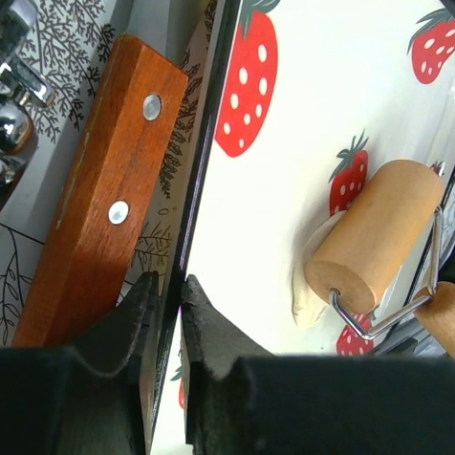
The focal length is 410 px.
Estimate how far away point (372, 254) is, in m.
0.23
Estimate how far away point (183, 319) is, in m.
0.10
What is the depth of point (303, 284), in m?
0.25
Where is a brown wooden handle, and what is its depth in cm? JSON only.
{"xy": [88, 249], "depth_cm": 11.1}
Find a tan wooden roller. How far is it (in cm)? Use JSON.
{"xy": [355, 263], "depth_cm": 22.6}
